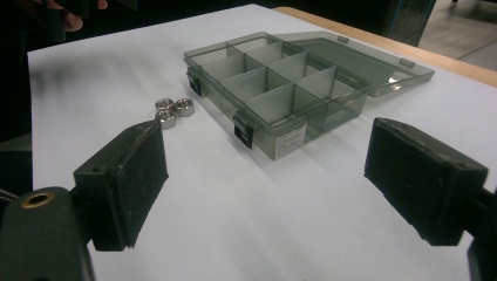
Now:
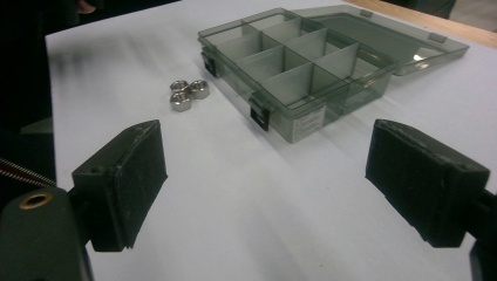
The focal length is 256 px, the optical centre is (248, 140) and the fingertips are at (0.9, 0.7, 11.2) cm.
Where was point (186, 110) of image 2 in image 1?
[171, 127]
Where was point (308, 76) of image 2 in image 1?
[290, 96]
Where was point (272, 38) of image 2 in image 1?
[255, 59]
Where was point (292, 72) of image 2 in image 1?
[274, 91]
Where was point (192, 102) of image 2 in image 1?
[177, 120]
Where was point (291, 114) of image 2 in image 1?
[273, 131]
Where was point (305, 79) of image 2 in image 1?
[287, 98]
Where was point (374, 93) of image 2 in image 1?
[351, 112]
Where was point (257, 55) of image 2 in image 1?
[241, 75]
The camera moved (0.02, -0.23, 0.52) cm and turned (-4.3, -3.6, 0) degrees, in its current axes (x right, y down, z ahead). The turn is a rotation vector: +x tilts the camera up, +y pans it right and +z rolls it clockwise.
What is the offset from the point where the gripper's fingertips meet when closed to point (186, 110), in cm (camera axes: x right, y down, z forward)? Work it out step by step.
Match in image 1: (171, 127)
Lens distortion: small
Without the rotation = (171, 127) rotated by (4.3, 3.6, 0) degrees = (188, 108)
Disparity in x = 188 - 186 = 2 px, too small to triangulate
Depth ≈ 28.1 cm
Right of the camera = (x - centre x) · depth / focal length = (186 - 248) · 28.1 / 256 = -6.8 cm
Down from the camera = (y - centre y) · depth / focal length = (110 - 140) · 28.1 / 256 = -3.3 cm
From the fingertips = (right, down, depth) - fingertips = (-6.8, -3.3, 28.1) - (0.9, 0.7, 11.2) = (-7.7, -4.0, 16.9) cm
If I closed now, would that point be between the fingertips? no
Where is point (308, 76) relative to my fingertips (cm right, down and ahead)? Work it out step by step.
Match in image 1: (290, 96)
Lens distortion: small
Without the rotation = (290, 96) rotated by (4.3, 3.6, 0) degrees = (308, 75)
Disparity in y = 75 - 76 = -1 px, too small to triangulate
Depth ≈ 25.7 cm
Right of the camera = (x - centre x) · depth / focal length = (308 - 248) · 25.7 / 256 = 6.0 cm
Down from the camera = (y - centre y) · depth / focal length = (76 - 140) · 25.7 / 256 = -6.4 cm
From the fingertips = (right, down, depth) - fingertips = (6.0, -6.4, 25.7) - (0.9, 0.7, 11.2) = (5.1, -7.1, 14.5) cm
If I closed now, would that point be between the fingertips? no
